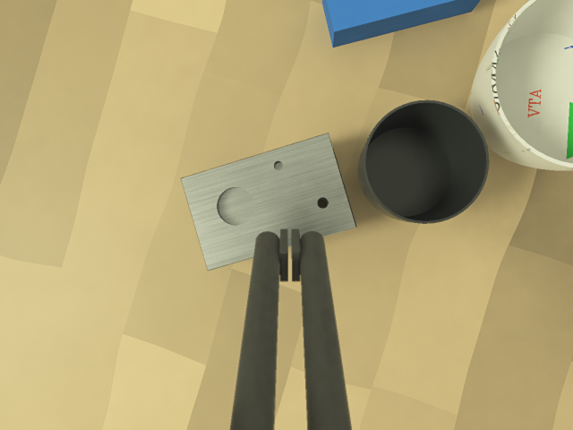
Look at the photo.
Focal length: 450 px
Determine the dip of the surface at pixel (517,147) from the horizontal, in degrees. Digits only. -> 88
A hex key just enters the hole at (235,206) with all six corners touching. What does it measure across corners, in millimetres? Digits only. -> 17
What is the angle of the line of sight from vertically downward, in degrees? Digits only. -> 4
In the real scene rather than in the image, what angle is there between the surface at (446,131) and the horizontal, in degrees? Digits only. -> 87
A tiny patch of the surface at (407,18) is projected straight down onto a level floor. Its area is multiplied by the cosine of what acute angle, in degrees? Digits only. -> 90
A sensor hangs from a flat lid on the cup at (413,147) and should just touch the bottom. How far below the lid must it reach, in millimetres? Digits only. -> 42
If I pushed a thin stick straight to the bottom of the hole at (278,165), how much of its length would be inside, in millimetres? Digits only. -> 6
